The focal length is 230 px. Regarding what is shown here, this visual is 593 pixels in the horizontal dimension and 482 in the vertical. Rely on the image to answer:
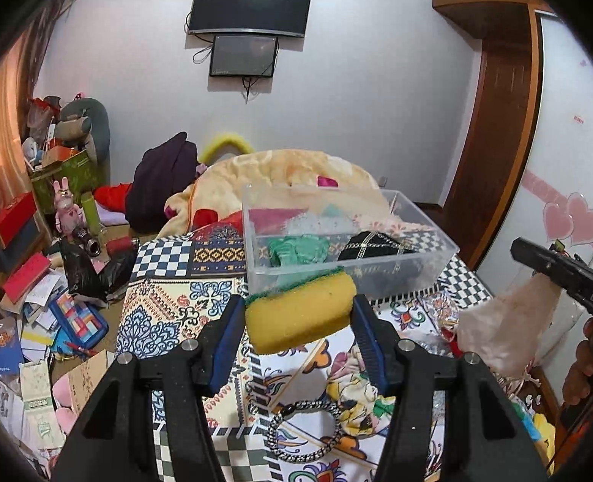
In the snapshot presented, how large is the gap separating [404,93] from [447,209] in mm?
1310

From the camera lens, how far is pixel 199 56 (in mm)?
1029

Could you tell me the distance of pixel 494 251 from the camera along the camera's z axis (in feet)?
3.495

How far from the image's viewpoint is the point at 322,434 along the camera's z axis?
0.467ft

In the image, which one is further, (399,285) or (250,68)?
(250,68)

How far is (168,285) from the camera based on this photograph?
25.0cm

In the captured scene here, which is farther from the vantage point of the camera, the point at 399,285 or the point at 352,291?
the point at 399,285

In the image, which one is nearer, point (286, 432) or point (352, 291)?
point (352, 291)

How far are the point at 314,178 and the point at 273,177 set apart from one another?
146 millimetres

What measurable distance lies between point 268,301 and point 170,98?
63.30 inches

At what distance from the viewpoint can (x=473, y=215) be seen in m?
1.744

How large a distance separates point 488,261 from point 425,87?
1.462 meters

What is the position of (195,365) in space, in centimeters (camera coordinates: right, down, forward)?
(-3.5, 4.4, 6.8)

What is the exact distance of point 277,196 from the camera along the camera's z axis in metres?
0.320

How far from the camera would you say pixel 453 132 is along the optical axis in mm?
1720

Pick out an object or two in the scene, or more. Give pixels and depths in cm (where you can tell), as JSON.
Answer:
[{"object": "yellow sponge", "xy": [300, 313], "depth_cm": 11.2}, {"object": "black-and-white braided bracelet", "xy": [302, 432]}, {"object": "clear plastic bin", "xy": [443, 258]}, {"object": "peach blanket", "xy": [283, 174], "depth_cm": 81.0}, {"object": "green cloth", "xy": [294, 250], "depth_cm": 27.6}, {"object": "black chained pouch", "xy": [374, 246], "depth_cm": 28.9}]

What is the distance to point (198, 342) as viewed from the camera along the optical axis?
0.251ft

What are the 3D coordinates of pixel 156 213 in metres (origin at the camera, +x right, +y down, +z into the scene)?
(-0.465, -0.091, 0.677)
